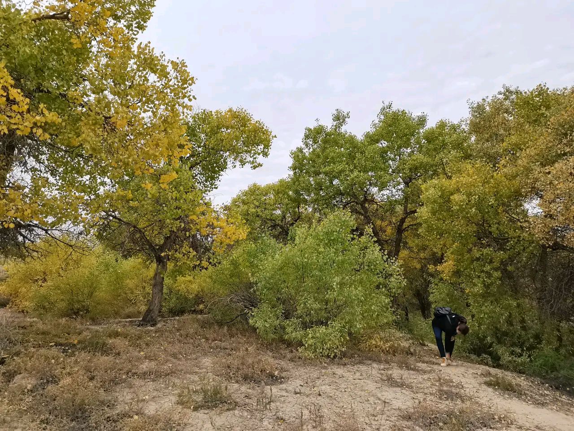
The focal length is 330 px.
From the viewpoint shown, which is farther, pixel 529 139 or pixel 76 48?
pixel 529 139

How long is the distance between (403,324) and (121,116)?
16633 mm

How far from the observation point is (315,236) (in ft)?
34.9

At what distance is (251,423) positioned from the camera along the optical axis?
4.98 m

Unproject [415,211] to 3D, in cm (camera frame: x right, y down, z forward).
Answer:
(687, -23, 1783)

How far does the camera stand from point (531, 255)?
11.8 metres

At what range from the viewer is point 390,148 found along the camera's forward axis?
17.6 metres

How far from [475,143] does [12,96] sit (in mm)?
17338

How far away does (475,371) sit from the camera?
8.50 m

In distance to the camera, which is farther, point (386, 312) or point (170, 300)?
point (170, 300)

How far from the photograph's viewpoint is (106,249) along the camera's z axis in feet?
46.9

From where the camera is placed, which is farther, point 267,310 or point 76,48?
point 267,310

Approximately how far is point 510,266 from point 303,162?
11449 mm

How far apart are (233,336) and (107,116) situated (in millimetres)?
7993

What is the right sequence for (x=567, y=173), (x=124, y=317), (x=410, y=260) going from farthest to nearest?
1. (x=410, y=260)
2. (x=124, y=317)
3. (x=567, y=173)

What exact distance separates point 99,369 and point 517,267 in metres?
13.8

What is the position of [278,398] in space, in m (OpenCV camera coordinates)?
(-0.15, 3.29, 6.00)

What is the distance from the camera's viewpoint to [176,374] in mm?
6996

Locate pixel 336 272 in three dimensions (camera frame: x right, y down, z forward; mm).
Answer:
(1496, 1726, 10031)

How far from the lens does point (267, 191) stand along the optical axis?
62.6 feet

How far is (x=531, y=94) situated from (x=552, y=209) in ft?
22.4

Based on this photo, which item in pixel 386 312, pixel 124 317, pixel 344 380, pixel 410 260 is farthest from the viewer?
pixel 410 260

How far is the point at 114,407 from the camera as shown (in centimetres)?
518
